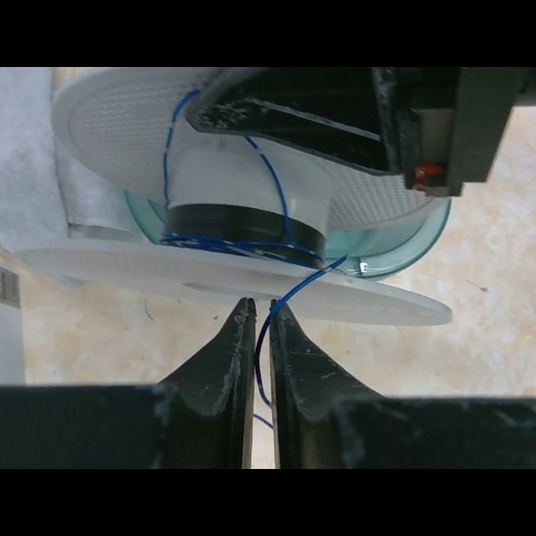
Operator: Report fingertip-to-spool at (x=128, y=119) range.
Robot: 9.8 centimetres
